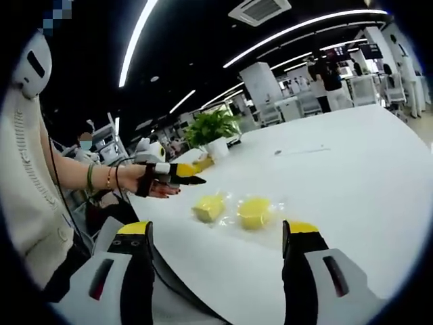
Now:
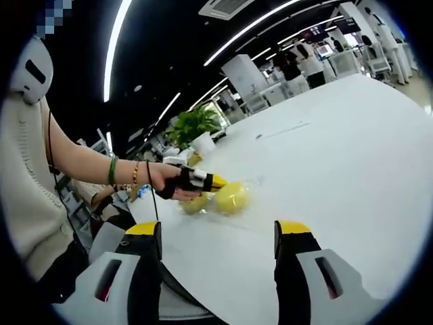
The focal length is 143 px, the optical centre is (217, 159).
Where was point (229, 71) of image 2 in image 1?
[247, 76]
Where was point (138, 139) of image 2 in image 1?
[145, 129]
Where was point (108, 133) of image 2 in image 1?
[117, 118]
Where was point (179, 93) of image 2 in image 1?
[194, 91]
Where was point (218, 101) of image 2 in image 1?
[231, 105]
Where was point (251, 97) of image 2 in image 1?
[265, 107]
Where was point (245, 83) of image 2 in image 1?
[260, 91]
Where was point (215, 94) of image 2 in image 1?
[228, 97]
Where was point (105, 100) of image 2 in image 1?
[120, 86]
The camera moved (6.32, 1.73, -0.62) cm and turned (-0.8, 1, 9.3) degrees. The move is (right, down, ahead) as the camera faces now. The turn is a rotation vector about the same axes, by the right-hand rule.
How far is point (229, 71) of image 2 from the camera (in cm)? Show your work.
Same point in image 1: (247, 76)
Lens distortion: too large to triangulate
Depth by eye: about 492.9 cm
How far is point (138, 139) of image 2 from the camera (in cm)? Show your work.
Same point in image 1: (145, 129)
Lens distortion: too large to triangulate
Depth by eye: about 545.9 cm
